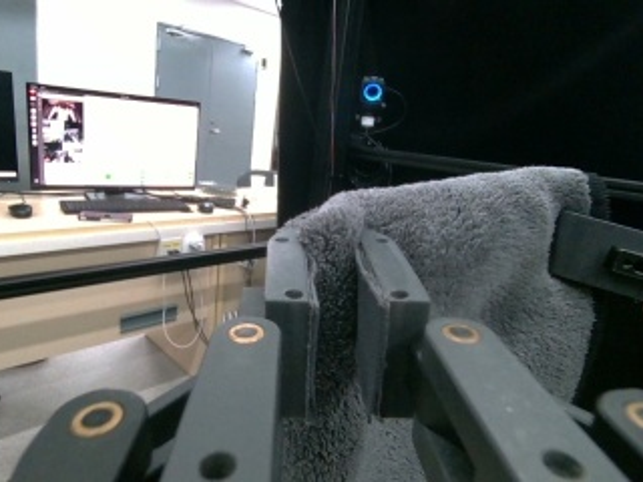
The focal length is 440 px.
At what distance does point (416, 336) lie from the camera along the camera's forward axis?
0.079 metres

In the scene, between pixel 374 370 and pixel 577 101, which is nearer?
pixel 374 370

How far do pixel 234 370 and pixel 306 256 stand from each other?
41 millimetres

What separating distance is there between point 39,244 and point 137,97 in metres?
0.707

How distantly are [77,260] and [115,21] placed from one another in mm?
3072

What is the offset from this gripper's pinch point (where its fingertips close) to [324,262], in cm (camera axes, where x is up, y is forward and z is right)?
(0.3, -1.3, 0.1)

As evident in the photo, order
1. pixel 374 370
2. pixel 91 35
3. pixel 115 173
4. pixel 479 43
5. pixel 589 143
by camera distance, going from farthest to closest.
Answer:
pixel 91 35 > pixel 115 173 > pixel 479 43 > pixel 589 143 > pixel 374 370

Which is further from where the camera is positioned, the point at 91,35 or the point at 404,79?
the point at 91,35

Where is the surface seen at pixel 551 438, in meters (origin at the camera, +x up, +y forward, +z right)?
(-0.022, 0.050, 0.025)

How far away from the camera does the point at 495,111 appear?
47.34 inches

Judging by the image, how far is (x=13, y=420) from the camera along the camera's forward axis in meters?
1.422

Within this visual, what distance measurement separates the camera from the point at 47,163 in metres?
1.443

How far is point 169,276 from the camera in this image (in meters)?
1.524

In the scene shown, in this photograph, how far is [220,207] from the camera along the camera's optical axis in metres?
1.684

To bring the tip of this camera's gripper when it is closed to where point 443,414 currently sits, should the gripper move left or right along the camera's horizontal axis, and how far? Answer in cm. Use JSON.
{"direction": "right", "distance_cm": 1.9}

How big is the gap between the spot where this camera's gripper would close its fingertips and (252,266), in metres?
1.623

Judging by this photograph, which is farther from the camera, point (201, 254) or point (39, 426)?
point (39, 426)

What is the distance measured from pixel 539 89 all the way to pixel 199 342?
1.442m

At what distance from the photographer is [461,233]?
0.446 feet

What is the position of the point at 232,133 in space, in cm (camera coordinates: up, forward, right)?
(116.2, 465.1, -97.4)

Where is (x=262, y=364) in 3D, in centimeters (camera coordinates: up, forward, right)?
(-1.8, 6.3, -0.9)

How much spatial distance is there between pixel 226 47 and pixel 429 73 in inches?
141.17

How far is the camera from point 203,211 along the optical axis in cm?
161.2

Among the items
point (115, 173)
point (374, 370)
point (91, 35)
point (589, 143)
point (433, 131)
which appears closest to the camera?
point (374, 370)

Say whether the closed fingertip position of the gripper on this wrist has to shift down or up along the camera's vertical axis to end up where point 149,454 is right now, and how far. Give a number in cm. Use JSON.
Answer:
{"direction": "down", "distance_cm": 2.2}

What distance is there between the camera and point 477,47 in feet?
3.962

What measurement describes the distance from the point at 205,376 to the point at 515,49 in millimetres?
1297
